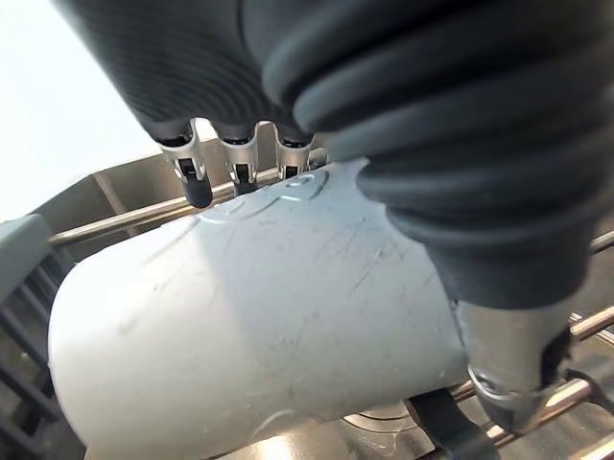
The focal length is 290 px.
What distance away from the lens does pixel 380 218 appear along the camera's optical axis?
2.89 inches

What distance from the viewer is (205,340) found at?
0.276ft

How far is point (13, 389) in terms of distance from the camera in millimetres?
127

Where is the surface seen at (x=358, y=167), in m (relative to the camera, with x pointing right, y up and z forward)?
(0.012, 0.019, 0.078)

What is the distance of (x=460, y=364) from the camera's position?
0.071 m

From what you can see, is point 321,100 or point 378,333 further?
point 378,333

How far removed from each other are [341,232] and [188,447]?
0.083 m

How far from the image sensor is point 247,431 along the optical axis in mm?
94

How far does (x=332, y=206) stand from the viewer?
75mm

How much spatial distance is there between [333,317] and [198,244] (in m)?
0.040

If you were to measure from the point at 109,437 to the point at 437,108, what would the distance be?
0.384 feet

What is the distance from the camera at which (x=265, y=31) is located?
44 mm

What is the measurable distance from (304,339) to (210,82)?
0.229 ft

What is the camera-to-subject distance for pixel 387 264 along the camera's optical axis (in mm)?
69

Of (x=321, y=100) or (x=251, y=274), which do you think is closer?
(x=321, y=100)

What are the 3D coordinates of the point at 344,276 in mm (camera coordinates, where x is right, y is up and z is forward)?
(7, -9, 70)

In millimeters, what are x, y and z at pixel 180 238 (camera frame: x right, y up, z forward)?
(-35, 0, 76)

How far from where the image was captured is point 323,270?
0.070m

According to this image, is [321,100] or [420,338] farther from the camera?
[420,338]

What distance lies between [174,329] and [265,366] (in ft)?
0.114

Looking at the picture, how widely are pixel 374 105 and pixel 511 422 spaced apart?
83 millimetres
